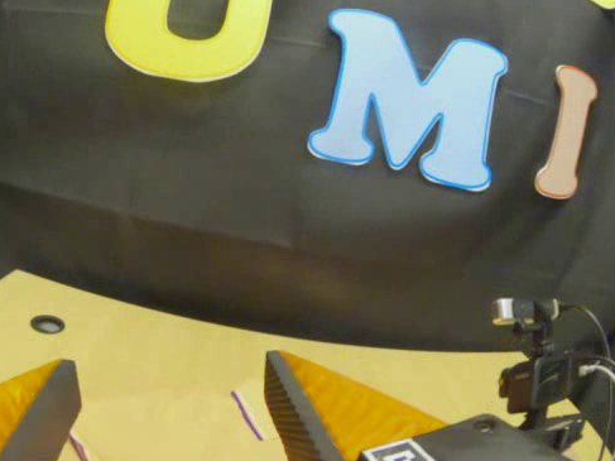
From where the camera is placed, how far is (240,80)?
2.263 feet

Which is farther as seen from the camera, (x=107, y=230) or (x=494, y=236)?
(x=494, y=236)

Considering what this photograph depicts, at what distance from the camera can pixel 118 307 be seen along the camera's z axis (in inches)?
26.84

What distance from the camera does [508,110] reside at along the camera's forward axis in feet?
2.56

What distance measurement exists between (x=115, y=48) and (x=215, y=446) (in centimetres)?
78.1

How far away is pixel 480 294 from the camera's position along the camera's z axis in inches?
34.26

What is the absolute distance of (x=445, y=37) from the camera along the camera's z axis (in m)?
0.73

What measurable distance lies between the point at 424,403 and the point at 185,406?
40.8cm

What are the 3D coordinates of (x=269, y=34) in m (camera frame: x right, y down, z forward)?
(-0.049, -0.412, 0.678)

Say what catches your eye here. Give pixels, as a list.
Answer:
- stand [542, 365]

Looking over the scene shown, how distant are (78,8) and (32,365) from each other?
2.549 ft

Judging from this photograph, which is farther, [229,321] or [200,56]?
[229,321]

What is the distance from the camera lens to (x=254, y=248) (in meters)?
0.76

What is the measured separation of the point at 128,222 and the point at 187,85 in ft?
1.06

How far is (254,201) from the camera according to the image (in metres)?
0.74

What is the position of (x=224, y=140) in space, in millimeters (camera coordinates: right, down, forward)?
(-149, -186, 710)

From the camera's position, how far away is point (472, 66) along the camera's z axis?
74.2 centimetres
